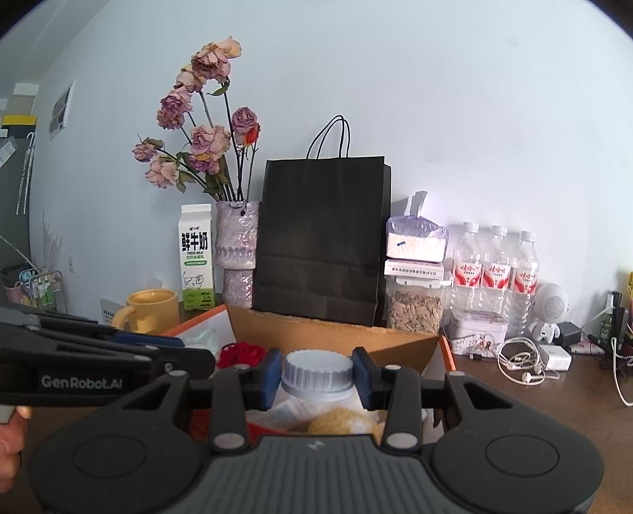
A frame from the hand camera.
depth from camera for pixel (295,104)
60.2 cm
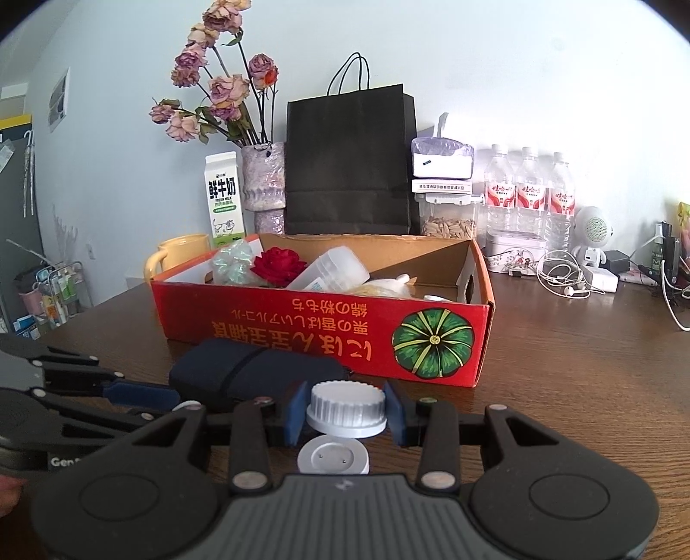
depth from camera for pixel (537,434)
7.0 cm
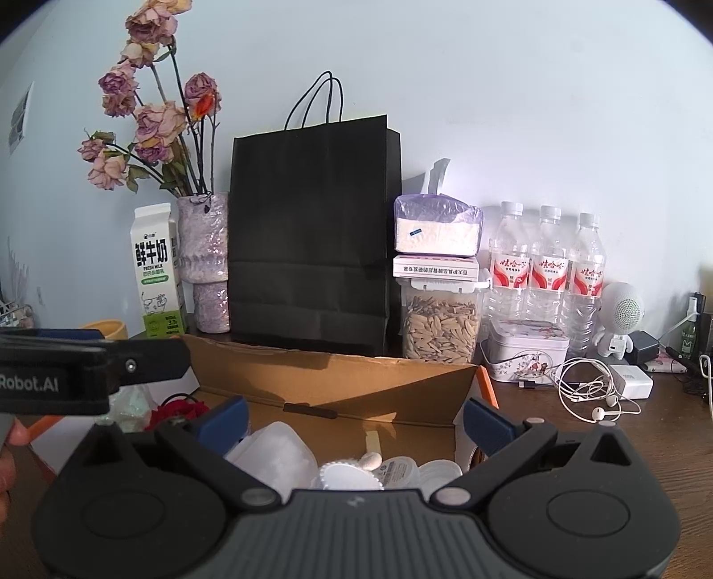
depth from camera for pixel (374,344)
44.7 cm
